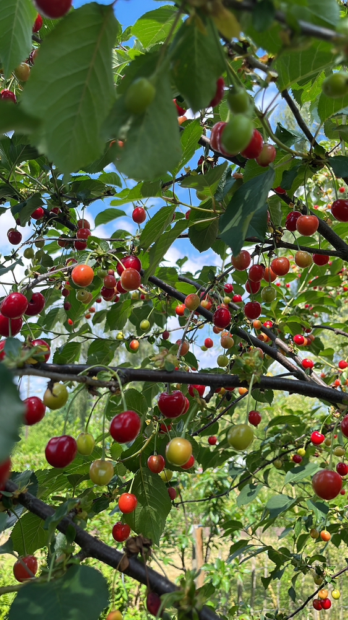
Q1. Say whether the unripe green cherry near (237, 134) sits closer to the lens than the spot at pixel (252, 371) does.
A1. yes

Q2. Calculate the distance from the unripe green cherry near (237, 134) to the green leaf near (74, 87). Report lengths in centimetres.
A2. 7.8 centimetres

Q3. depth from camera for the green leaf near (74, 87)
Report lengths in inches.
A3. 9.9 inches

